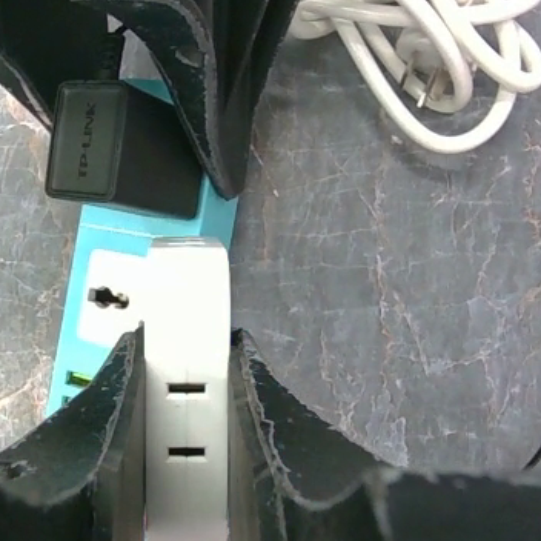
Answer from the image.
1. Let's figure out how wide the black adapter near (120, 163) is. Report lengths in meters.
The black adapter near (120, 163): about 0.05 m.
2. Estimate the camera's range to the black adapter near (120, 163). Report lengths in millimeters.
It's about 185 mm away.
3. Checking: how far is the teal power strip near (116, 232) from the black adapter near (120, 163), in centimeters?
6 cm
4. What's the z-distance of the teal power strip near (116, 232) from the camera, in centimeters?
24 cm or so.
